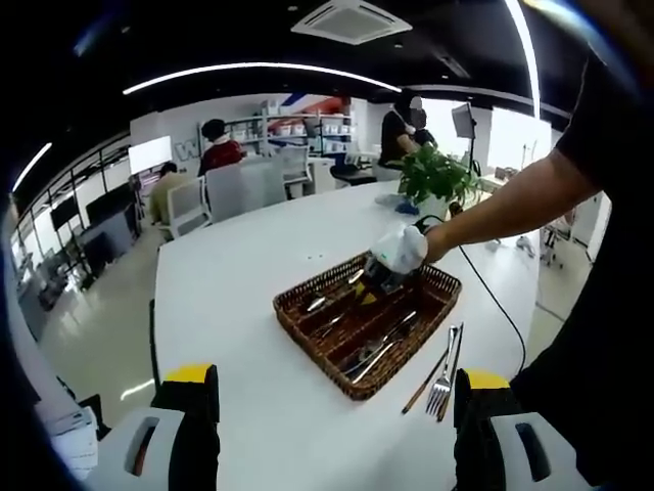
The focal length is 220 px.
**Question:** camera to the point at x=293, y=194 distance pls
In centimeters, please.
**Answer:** 304.9

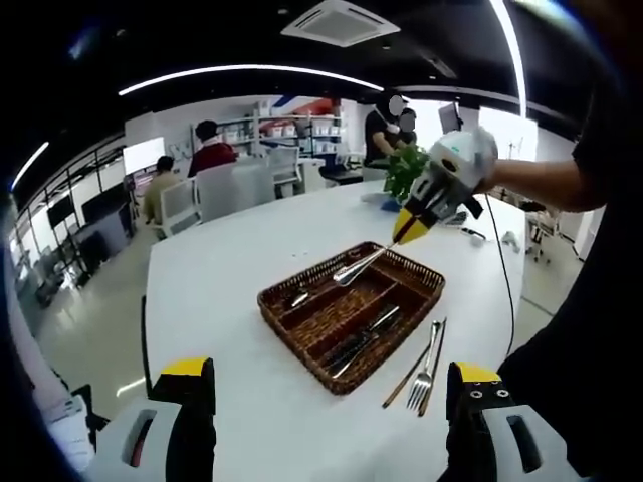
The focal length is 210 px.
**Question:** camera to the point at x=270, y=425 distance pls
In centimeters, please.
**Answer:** 23.4

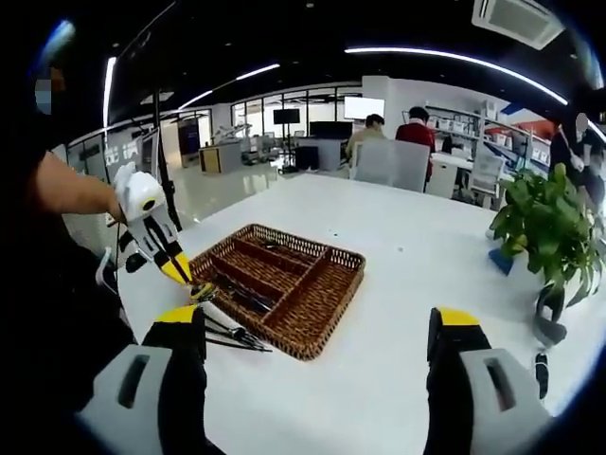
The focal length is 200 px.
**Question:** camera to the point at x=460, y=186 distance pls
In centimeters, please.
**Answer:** 247.9

